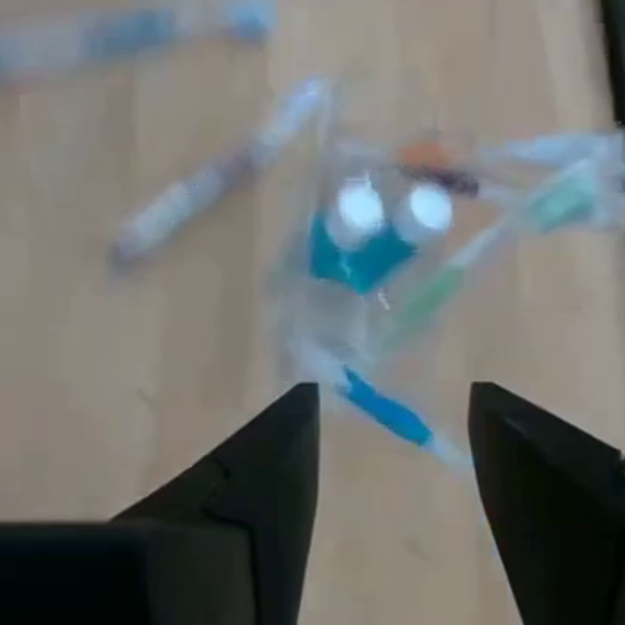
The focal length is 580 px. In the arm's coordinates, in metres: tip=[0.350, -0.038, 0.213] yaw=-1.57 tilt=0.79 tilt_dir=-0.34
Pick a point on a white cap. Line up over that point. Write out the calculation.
White cap: pixel (425, 214)
Where the gripper would land: (227, 483)
Gap right in the picture ≈ 0.069 m
Gap up in the picture ≈ 0.115 m
Picture right, in the arm's axes = (cos(yaw), sin(yaw)) = (cos(-1.57), sin(-1.57)) = (0.001, -1.000)
Picture up, in the arm's axes = (-sin(yaw), cos(yaw)) = (1.000, 0.001)
Move = gap right × picture right + gap up × picture up = 0.069 × (0.001, -1.000) + 0.115 × (1.000, 0.001) = (0.115, -0.069) m
New position = tip + move = (0.350, -0.038) + (0.115, -0.069) = (0.465, -0.107) m
Length of the move = √(0.115² + (-0.069)²) = 0.134 m
Already lined up (within 0.02 m)? 0.134 ≥ 0.02, so no
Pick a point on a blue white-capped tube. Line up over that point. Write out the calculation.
Blue white-capped tube: pixel (42, 49)
Where the gripper would land: (227, 483)
Gap right in the picture ≈ -0.124 m
Gap up in the picture ≈ 0.230 m
Picture right, in the arm's axes = (cos(yaw), sin(yaw)) = (cos(-1.57), sin(-1.57)) = (0.001, -1.000)
Picture up, in the arm's axes = (-sin(yaw), cos(yaw)) = (1.000, 0.001)
Move = gap right × picture right + gap up × picture up = -0.124 × (0.001, -1.000) + 0.230 × (1.000, 0.001) = (0.230, 0.124) m
New position = tip + move = (0.350, -0.038) + (0.230, 0.124) = (0.580, 0.086) m
Length of the move = √(0.230² + 0.124²) = 0.261 m
Already lined up (within 0.02 m)? 0.261 ≥ 0.02, so no
